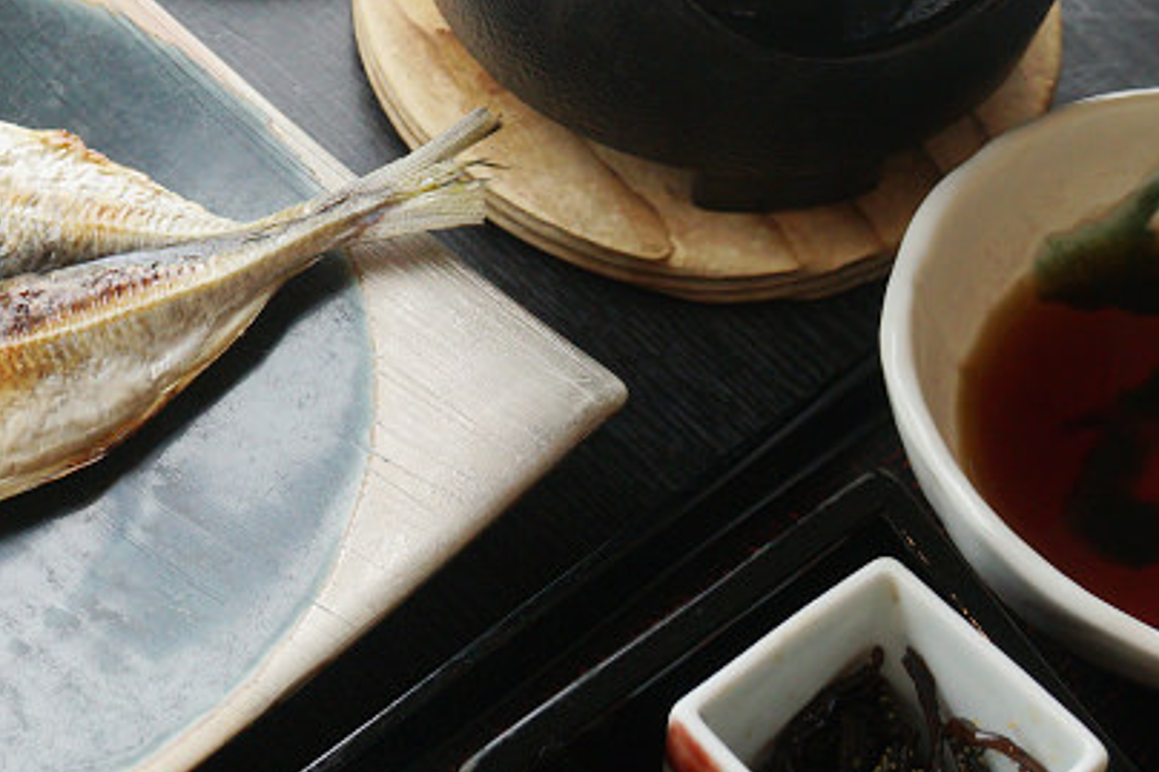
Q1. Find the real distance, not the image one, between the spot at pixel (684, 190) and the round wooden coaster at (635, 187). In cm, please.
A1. 0.8 centimeters

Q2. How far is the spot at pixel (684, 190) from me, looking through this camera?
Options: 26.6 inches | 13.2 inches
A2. 26.6 inches

